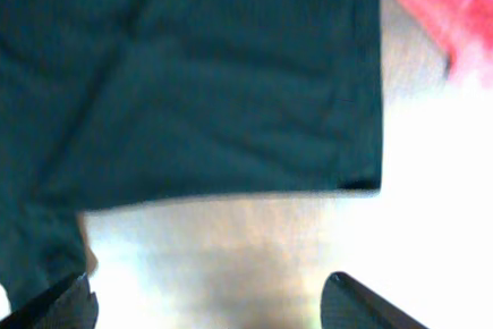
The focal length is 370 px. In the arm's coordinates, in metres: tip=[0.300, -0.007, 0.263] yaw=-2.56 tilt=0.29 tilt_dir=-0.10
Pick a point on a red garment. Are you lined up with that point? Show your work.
Red garment: pixel (487, 0)
Where the gripper would land: (272, 125)
Offset right in the image ~ 0.146 m
Offset up in the image ~ 0.100 m
Image right, in the arm's axes = (cos(yaw), sin(yaw)) = (cos(-2.56), sin(-2.56)) = (-0.836, -0.549)
Image up, in the arm's axes = (-sin(yaw), cos(yaw)) = (0.549, -0.836)
Move = offset right * image right + offset up * image up = 0.146 * (-0.836, -0.549) + 0.100 * (0.549, -0.836) = (-0.067, -0.164) m
Target = tip + move = (0.300, -0.007) + (-0.067, -0.164) = (0.233, -0.171) m
Length of the move = sqrt((-0.067)**2 + (-0.164)**2) = 0.177 m
Lined up (within 0.02 m)? 0.177 >= 0.02, so no
